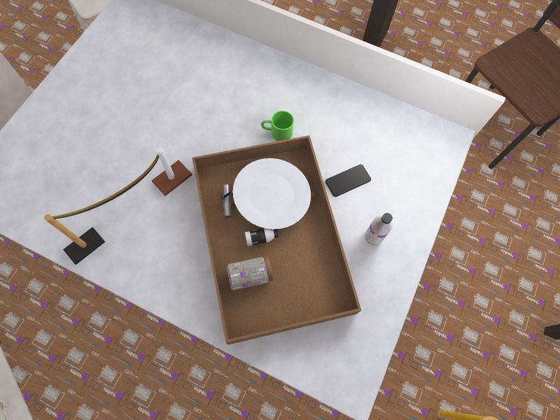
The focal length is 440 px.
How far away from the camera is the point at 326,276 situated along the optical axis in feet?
4.59

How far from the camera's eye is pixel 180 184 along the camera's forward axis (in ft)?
4.92

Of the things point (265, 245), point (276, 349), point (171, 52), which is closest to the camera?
point (276, 349)

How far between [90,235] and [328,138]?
86.4cm

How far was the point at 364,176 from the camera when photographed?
152.6 centimetres

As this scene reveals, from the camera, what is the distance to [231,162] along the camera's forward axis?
1.53 metres

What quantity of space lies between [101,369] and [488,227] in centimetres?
201.3

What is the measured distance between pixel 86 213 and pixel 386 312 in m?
1.01

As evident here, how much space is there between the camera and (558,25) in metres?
2.10

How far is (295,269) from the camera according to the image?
1.40 metres

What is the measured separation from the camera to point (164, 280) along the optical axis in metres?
1.38

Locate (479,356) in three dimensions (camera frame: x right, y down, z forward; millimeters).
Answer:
(927, 683, 2068)

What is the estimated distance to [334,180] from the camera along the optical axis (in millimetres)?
1517

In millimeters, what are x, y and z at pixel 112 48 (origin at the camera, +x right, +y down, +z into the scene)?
(-643, -619, 1704)

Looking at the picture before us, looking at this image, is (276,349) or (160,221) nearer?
(276,349)

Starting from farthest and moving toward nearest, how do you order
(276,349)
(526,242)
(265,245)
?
(526,242) > (265,245) > (276,349)

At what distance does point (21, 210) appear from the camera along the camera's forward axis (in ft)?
4.77

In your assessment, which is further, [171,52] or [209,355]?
[209,355]

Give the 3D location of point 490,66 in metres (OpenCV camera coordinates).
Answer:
(1.001, -0.685, 2.114)

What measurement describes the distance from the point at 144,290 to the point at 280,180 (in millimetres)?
555

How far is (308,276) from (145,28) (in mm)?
1163

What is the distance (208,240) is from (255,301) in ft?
0.78
